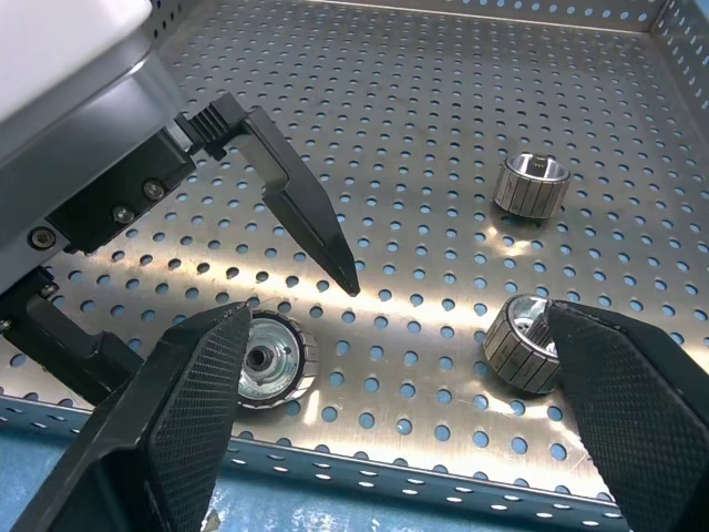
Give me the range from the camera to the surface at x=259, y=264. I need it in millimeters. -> About 230 millimeters from the camera.
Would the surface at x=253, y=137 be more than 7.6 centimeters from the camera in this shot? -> Yes
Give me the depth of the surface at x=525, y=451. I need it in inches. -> Its depth is about 6.9 inches.
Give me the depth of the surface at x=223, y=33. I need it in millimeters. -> Maybe 378 millimeters.
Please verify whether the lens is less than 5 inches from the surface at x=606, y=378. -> Yes
